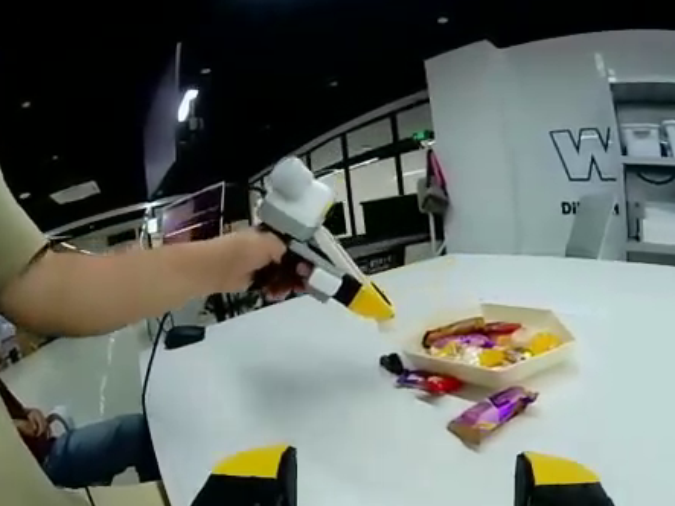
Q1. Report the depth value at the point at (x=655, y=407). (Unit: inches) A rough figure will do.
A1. 6 in from the camera.

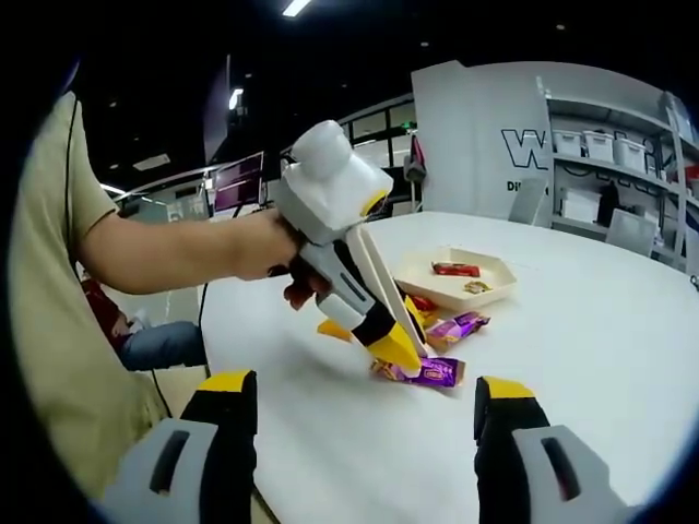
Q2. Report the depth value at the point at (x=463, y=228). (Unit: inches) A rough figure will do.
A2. 32 in from the camera.

